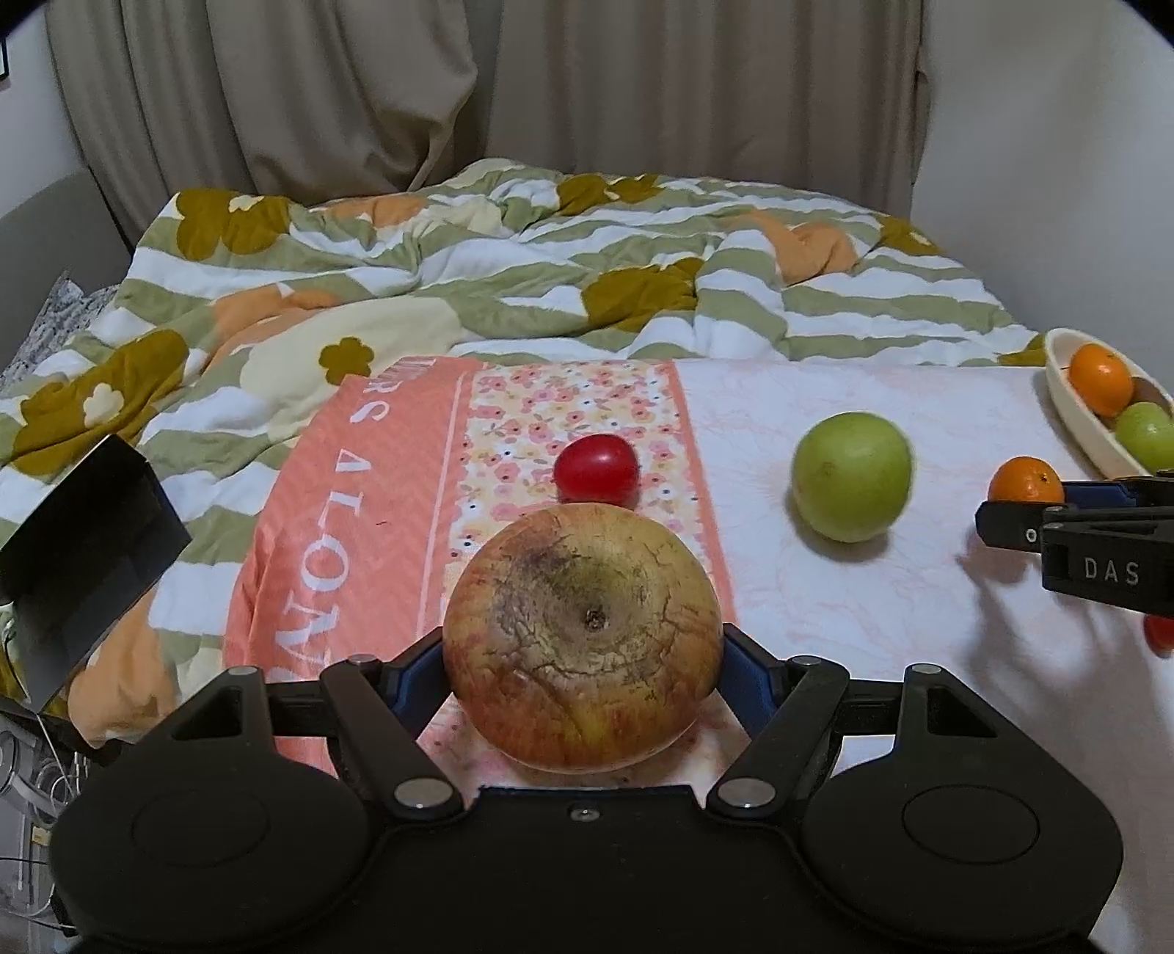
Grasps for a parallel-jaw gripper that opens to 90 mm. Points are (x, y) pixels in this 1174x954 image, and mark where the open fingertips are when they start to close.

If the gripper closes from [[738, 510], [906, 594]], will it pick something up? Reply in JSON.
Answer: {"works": false, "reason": "misses"}

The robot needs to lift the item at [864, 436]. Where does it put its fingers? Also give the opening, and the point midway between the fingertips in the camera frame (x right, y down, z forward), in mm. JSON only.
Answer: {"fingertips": [[768, 455], [919, 534]], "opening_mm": 73, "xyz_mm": [105, -7, 208]}

